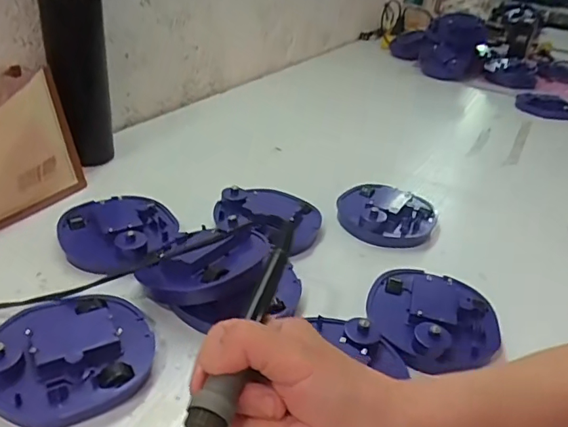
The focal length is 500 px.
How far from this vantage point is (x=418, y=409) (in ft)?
0.829

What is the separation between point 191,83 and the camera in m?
0.822

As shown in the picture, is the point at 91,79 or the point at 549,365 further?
the point at 91,79

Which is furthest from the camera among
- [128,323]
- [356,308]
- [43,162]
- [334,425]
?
[43,162]

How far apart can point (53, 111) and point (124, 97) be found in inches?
7.43

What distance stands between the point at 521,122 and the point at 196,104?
60.2 cm

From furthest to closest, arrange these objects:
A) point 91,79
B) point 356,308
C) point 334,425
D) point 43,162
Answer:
1. point 91,79
2. point 43,162
3. point 356,308
4. point 334,425

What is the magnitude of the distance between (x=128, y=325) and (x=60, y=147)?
0.259 meters

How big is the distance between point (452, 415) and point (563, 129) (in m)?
0.841

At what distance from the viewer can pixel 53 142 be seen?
0.521 metres

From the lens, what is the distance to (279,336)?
0.253 m

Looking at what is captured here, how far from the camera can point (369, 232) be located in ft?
1.684

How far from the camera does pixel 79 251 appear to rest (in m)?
0.446

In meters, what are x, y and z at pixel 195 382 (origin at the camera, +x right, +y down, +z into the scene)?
(-0.044, 0.085, 0.252)

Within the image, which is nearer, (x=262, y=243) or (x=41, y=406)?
(x=41, y=406)

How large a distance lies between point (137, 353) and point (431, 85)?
35.37 inches

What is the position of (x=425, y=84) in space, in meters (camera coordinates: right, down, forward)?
(0.300, -0.274, 1.060)

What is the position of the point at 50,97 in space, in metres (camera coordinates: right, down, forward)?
(-0.237, -0.118, 0.507)

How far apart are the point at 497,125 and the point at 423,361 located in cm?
67.6

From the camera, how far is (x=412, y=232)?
21.04 inches

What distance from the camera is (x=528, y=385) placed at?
11.23 inches

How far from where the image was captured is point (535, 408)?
277 millimetres

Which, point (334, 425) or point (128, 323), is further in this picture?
point (128, 323)
